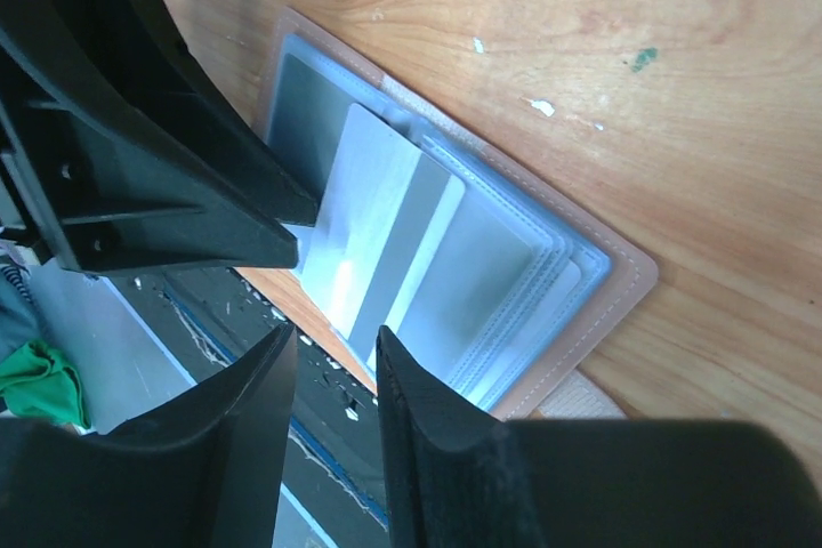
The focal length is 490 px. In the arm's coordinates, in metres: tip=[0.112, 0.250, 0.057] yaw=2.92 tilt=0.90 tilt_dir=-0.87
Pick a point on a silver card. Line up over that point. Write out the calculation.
Silver card: pixel (375, 228)
Going straight down, the gripper lands at: (406, 300)
Offset right in the image ≈ -0.014 m
Offset up in the image ≈ 0.022 m
Image right, in the arm's axes = (cos(yaw), sin(yaw)) = (cos(2.92), sin(2.92)) = (-0.976, 0.220)
Image up, in the arm's axes = (-sin(yaw), cos(yaw)) = (-0.220, -0.976)
Move = offset right * image right + offset up * image up = -0.014 * (-0.976, 0.220) + 0.022 * (-0.220, -0.976) = (0.009, -0.025) m
New position = tip + move = (0.112, 0.250) + (0.009, -0.025) = (0.121, 0.225) m
Distance to move = sqrt(0.009^2 + (-0.025)^2) = 0.027 m
Already lined up (within 0.02 m)? 0.027 >= 0.02, so no
